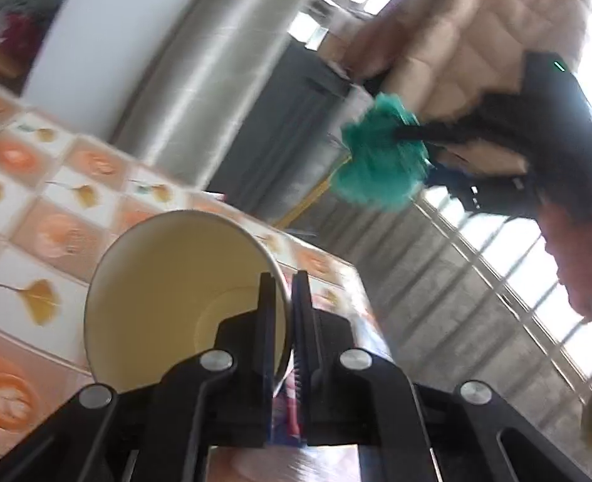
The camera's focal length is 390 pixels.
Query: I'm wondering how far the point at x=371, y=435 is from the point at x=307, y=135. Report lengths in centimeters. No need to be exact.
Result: 106 cm
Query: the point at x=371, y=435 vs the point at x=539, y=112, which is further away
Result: The point at x=539, y=112
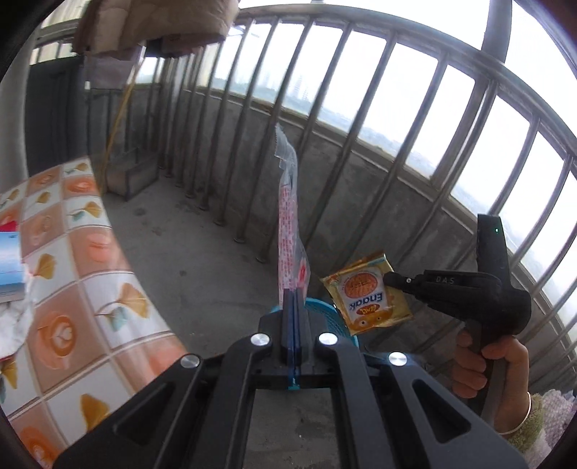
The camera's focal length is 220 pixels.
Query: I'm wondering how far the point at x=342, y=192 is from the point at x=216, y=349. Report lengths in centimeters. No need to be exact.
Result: 67 cm
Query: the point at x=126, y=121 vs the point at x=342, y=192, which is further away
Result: The point at x=126, y=121
